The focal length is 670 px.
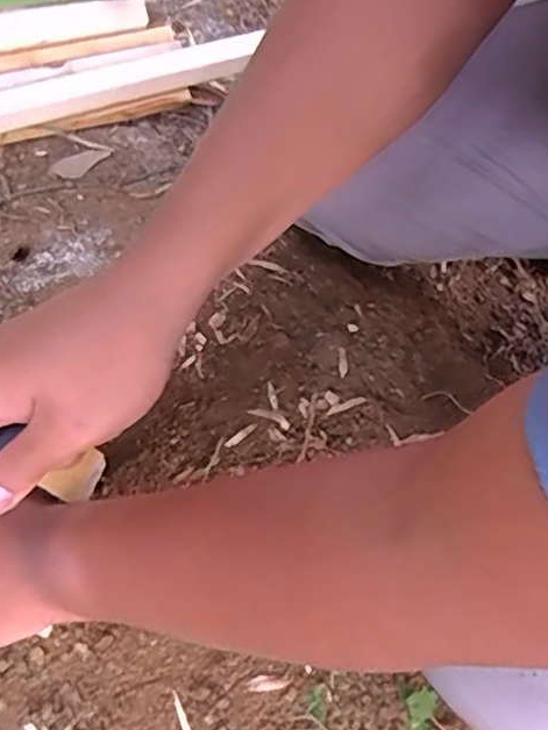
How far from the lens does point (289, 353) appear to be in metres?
0.528

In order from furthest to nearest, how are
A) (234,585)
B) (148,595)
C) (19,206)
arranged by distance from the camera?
1. (19,206)
2. (148,595)
3. (234,585)

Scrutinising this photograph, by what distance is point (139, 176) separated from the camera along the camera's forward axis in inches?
21.76

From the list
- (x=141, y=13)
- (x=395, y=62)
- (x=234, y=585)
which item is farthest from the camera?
(x=141, y=13)

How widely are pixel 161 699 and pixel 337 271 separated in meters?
0.356

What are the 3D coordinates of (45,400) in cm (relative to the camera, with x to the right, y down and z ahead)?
(-9.8, 1.5, 28.7)

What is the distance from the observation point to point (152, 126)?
0.581 m

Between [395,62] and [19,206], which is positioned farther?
[19,206]

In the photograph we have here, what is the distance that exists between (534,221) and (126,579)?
37.9 centimetres

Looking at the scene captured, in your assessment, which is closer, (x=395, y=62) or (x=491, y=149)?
(x=395, y=62)

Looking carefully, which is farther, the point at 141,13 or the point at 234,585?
the point at 141,13

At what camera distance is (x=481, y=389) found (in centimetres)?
63.0

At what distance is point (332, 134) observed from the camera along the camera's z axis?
1.100 feet

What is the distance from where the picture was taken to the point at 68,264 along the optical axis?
50.3cm

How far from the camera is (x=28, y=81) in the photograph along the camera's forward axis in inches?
21.29

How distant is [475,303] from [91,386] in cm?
52.3

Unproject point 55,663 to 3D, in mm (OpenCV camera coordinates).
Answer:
(-131, 177, 413)

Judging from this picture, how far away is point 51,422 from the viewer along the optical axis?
0.291m

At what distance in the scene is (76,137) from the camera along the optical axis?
550 mm

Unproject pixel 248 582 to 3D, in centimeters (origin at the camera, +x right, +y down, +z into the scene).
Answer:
(-1.0, 8.2, 26.2)

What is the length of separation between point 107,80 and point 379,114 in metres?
0.300

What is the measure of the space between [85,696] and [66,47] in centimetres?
50.1

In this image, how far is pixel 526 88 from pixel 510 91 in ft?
0.034
